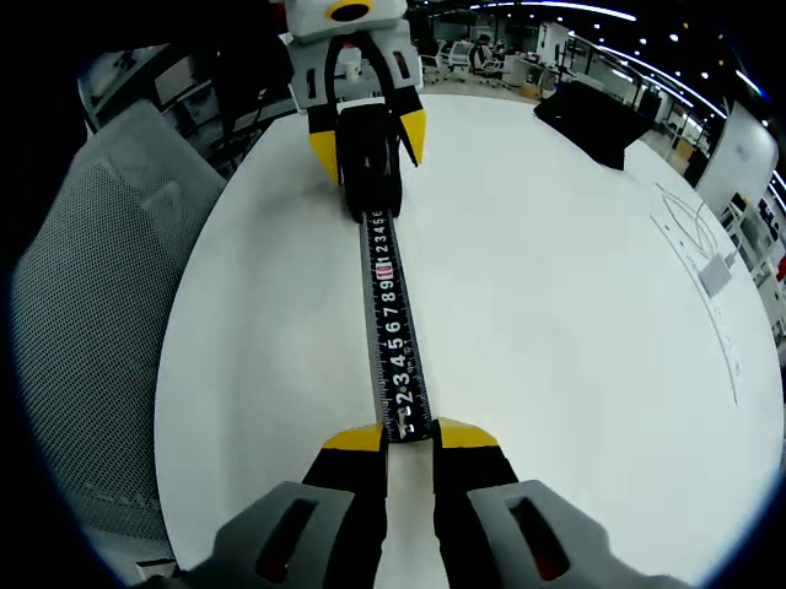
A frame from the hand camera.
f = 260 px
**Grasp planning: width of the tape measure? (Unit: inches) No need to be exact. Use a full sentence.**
The real-world width of the tape measure is close to 1 in.

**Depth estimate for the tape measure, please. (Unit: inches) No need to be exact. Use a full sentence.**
As far as I can tell, the tape measure is 5 in from the camera.

